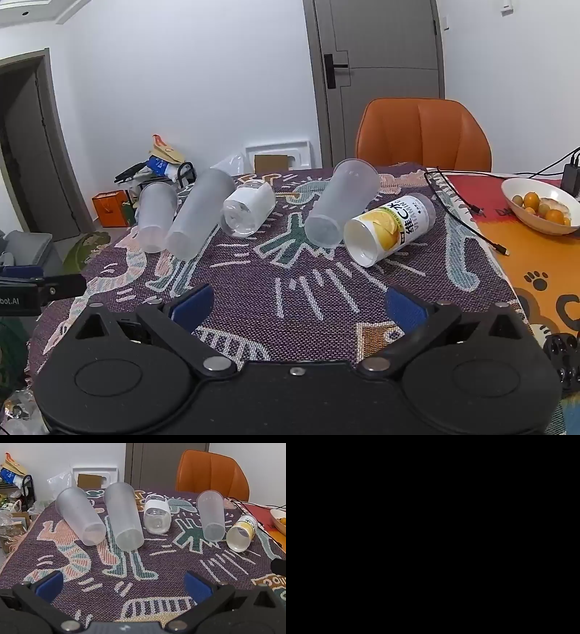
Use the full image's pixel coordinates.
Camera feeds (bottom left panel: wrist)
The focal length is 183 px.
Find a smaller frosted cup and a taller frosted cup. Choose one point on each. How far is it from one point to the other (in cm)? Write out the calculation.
Smaller frosted cup: pixel (211, 519), depth ≈ 39.1 cm
Taller frosted cup: pixel (124, 516), depth ≈ 36.3 cm
Difference in the image plane ≈ 20.3 cm
Depth difference = 39.1 - 36.3 = 2.8 cm
Total distance = √(difference in the image plane² + depth difference²) = √(20.3² + 2.8²) = 20.5 cm
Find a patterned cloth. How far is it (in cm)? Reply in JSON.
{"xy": [126, 566], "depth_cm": 32.5}
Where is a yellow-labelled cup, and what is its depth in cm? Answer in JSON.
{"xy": [241, 534], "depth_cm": 34.8}
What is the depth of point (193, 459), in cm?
85.4
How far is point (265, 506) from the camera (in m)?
0.67
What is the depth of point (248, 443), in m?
1.04
